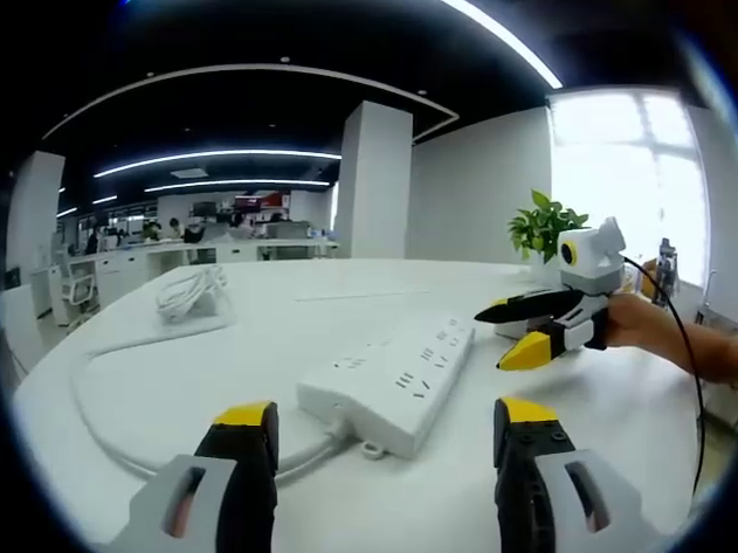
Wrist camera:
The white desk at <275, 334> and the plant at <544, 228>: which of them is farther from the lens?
The plant

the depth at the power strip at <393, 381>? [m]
Approximately 0.152 m

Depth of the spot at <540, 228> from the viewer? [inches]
Approximately 29.5 in

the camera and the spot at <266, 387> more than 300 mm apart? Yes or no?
No

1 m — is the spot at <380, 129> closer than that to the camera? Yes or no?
No

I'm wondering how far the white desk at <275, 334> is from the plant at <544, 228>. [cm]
Approximately 91.0 cm

